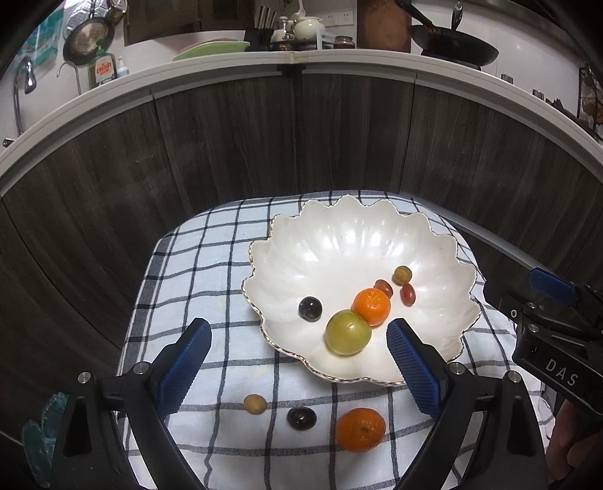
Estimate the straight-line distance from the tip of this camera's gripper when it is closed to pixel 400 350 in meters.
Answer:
0.061

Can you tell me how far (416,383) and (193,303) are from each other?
29.3 centimetres

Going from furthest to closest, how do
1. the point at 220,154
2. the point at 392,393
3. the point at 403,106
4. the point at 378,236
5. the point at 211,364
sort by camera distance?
the point at 220,154 > the point at 403,106 > the point at 378,236 > the point at 211,364 > the point at 392,393

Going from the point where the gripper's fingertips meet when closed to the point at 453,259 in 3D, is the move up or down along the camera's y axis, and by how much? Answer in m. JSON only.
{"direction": "up", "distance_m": 0.031}

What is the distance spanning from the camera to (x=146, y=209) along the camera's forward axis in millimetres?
445

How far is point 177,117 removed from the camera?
0.398 m

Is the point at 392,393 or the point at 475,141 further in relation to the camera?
the point at 475,141

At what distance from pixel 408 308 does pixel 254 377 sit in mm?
208

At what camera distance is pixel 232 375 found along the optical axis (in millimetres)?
227

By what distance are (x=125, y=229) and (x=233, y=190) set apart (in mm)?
326

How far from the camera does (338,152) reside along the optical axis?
65.8 cm

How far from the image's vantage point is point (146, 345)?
0.792ft

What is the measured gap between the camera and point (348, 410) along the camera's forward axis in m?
0.196

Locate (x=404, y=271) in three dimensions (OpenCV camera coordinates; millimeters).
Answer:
(144, 20, 292)

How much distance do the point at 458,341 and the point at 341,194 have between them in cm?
37.6

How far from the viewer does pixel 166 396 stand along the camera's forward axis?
0.198 ft

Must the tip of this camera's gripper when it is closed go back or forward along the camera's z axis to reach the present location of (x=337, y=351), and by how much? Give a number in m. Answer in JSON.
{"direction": "forward", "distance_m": 0.090}

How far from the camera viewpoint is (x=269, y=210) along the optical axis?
0.449m

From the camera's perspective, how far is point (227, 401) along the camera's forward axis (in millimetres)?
203

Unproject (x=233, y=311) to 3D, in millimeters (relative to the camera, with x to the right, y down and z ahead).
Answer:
(-86, 71, 289)

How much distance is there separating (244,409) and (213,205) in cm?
53.8

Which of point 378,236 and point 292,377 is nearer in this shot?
point 292,377

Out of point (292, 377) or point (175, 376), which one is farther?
point (292, 377)

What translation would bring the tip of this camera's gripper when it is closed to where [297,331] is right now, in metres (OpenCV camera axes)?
(-0.001, 0.050, 0.122)

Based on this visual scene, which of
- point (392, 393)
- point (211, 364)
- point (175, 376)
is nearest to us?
point (175, 376)

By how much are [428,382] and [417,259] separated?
0.935 feet

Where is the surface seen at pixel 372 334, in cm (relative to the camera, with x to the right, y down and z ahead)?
(8.7, 9.2, 25.3)
